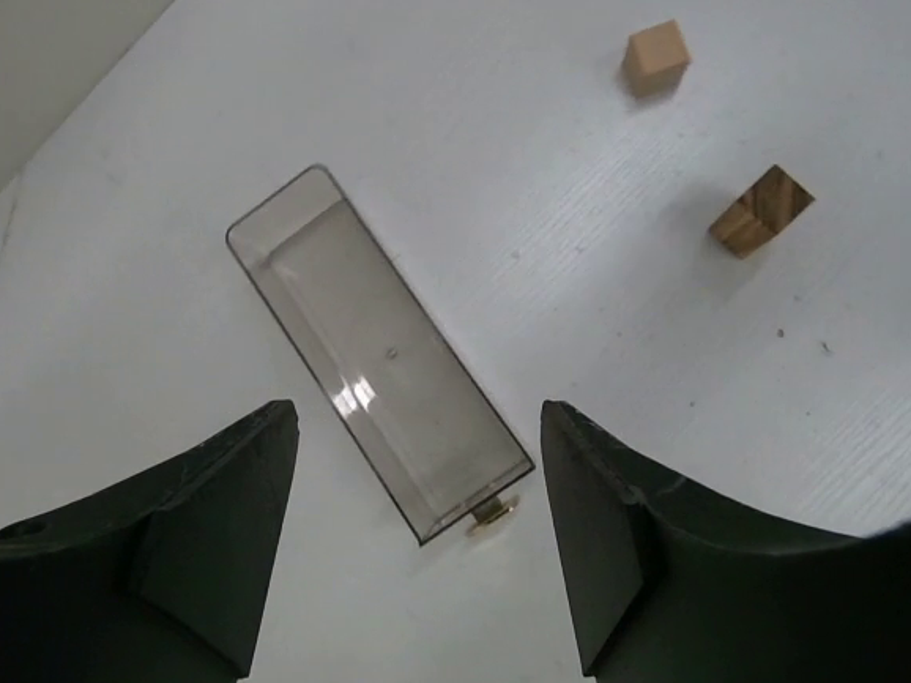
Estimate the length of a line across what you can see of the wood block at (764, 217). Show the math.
Physical span ≈ 2.8 cm
Edges: (742, 195), (779, 232)
Span in pixels = √((779 − 742)² + (232 − 195)²) = 52 px
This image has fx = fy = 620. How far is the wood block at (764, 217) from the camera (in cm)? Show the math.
Depth = focal length × physical span / span in pixels = 620 × 2.8 / 52 = 33.4 cm
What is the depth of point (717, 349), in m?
0.39
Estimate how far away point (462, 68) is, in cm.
43.1
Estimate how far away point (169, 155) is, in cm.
45.8
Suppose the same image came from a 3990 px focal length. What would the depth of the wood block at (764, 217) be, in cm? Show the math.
Depth = focal length × physical span / span in pixels = 3990 × 2.8 / 52 = 214.8 cm
